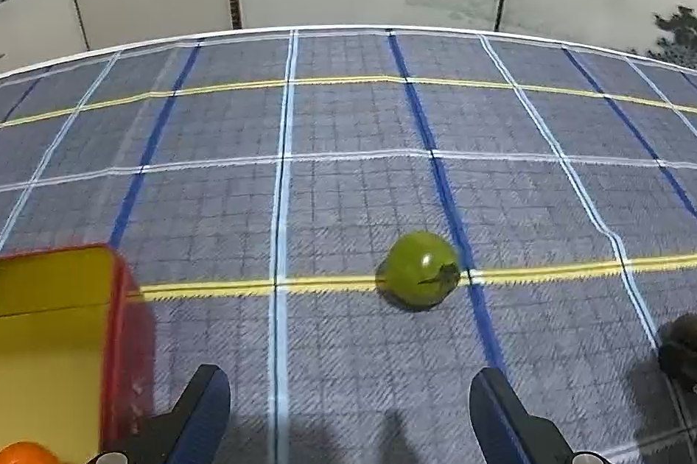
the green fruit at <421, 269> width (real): 0.03 m
